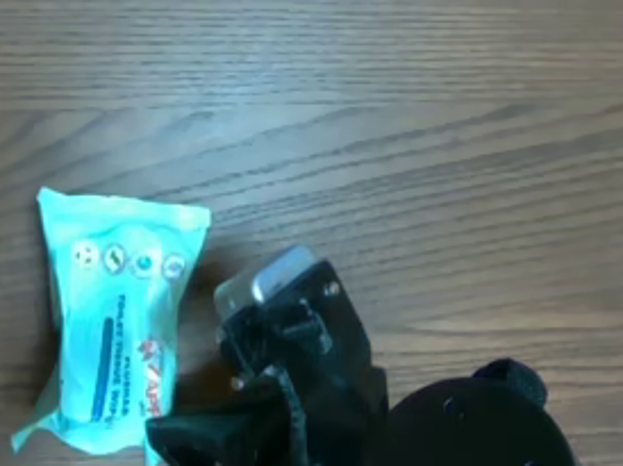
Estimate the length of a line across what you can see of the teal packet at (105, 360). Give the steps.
Physical size ≈ 12.1 cm
Edges: (94, 453), (125, 198)
Apparent size = sqrt((125 - 94)^2 + (453 - 198)^2) = 257 px
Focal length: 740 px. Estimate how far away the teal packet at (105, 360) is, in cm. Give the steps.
Depth = focal length * physical size / apparent size = 740 * 12.1 / 257 = 34.8 cm
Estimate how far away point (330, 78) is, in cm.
40.2
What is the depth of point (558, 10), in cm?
43.3
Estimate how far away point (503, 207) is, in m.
0.421
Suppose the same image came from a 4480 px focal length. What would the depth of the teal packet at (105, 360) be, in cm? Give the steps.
Depth = focal length * physical size / apparent size = 4480 * 12.1 / 257 = 210.9 cm
